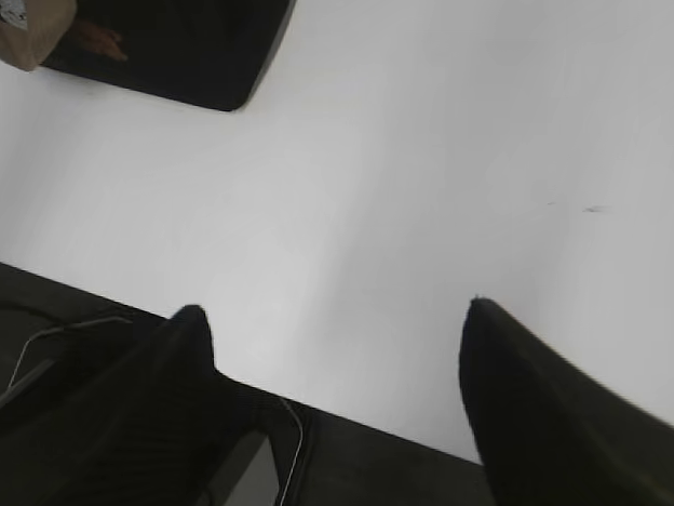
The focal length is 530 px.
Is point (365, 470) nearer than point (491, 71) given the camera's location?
No

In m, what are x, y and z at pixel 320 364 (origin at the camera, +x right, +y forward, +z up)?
(-0.011, 0.357, -0.075)

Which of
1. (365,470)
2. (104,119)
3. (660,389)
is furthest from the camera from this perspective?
(365,470)

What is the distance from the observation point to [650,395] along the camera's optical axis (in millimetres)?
341

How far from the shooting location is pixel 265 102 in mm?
377

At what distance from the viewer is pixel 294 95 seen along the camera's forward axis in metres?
0.376

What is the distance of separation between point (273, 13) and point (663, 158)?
279mm

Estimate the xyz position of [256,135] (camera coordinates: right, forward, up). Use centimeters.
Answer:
(-5.7, 37.5, 8.4)

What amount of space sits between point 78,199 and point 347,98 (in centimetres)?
20.4

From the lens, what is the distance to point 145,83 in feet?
1.182

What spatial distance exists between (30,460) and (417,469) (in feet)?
3.303

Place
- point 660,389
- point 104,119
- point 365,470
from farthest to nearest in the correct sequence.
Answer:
1. point 365,470
2. point 104,119
3. point 660,389

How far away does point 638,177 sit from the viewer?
0.355 metres

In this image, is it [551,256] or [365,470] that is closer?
[551,256]

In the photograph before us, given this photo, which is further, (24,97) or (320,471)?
(320,471)

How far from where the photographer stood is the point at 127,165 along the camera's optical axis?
0.380 meters

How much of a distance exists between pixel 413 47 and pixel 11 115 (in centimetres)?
29.6

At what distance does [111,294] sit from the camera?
37.1 cm

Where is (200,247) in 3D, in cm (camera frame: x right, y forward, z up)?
(-9.5, 37.0, 0.4)

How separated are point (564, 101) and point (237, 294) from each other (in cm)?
26.2

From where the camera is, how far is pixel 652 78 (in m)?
0.360

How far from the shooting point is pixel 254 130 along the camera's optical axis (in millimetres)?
376

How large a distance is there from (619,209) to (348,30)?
224 mm
